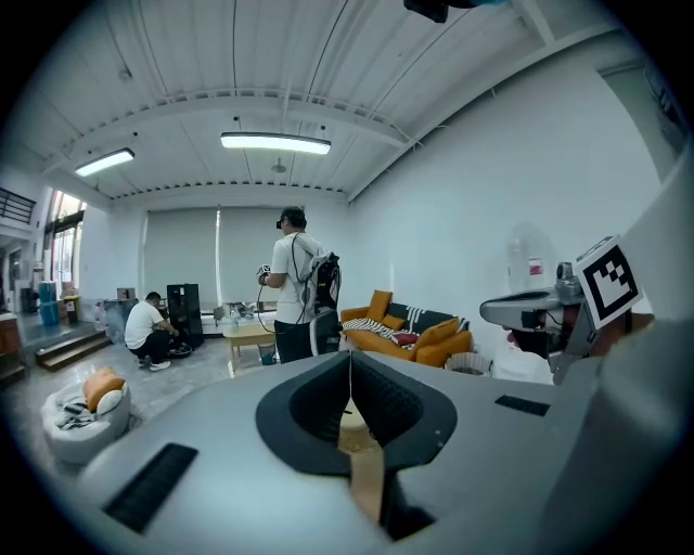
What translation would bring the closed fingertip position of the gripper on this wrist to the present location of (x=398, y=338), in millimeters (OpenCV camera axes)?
(504, 598, 1448)

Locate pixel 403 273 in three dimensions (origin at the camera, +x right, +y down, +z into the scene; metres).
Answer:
(0.789, -0.011, 2.239)

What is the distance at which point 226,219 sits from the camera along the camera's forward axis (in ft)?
9.324

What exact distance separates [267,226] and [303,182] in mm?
1162

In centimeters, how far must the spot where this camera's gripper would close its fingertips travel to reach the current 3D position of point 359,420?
67.8

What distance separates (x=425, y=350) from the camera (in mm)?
1084

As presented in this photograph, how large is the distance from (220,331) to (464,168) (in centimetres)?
438.2

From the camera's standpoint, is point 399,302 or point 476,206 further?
point 399,302

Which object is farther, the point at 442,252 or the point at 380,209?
the point at 380,209

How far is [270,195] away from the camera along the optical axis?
2.933 m

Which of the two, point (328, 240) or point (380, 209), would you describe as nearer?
point (380, 209)

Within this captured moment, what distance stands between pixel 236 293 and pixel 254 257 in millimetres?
808

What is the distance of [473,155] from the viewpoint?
1.164 m

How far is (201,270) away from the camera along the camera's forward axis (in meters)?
2.633

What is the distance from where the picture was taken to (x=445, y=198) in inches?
61.23

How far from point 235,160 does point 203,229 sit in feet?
5.269

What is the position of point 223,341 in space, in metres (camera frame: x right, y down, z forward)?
(-2.208, 1.208, 2.403)

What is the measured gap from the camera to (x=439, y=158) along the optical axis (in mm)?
1529

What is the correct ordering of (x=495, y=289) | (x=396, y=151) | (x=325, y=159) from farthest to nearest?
(x=325, y=159), (x=396, y=151), (x=495, y=289)

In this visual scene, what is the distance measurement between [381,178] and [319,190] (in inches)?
54.45

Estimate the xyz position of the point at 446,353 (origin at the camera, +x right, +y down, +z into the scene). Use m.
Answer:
(0.790, 0.640, 1.129)

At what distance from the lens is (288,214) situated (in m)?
1.156

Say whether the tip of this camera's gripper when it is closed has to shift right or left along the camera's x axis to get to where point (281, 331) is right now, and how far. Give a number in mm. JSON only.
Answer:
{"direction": "left", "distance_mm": 473}

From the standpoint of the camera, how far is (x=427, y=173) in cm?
172.5

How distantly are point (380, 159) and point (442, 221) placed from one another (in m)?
1.569

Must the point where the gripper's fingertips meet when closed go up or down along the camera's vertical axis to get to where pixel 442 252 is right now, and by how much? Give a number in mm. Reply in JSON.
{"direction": "up", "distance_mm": 300}

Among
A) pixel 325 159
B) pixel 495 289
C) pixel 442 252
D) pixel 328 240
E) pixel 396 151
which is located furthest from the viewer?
pixel 328 240
